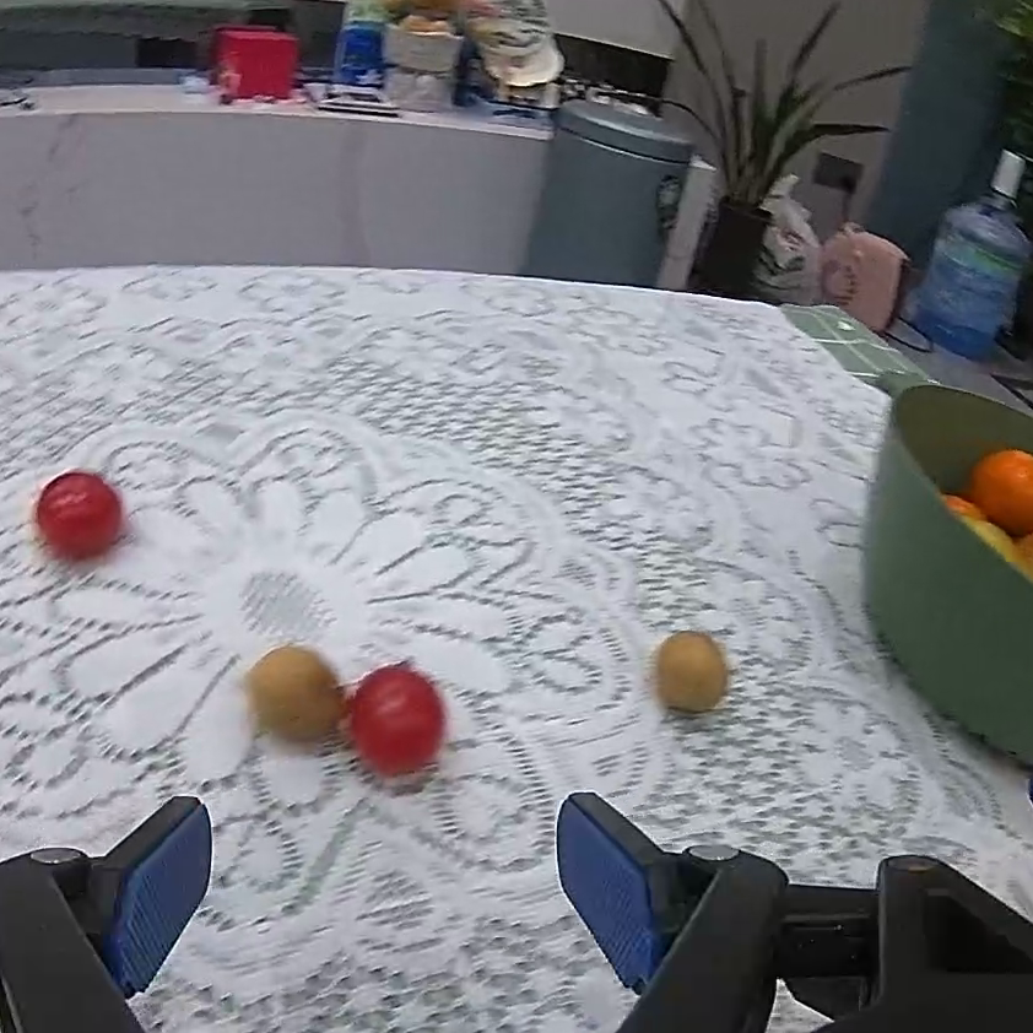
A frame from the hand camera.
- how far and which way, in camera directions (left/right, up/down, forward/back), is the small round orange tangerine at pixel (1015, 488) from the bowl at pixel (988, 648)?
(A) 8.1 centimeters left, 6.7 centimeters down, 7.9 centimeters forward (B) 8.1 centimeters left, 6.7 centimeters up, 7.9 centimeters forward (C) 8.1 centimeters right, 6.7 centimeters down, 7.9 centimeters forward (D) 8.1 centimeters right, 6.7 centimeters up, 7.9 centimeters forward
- D
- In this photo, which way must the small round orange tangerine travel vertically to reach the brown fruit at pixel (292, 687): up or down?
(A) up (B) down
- B
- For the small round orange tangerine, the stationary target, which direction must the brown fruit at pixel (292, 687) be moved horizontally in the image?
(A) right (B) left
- A
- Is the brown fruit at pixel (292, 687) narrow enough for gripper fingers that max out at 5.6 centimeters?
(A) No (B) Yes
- B
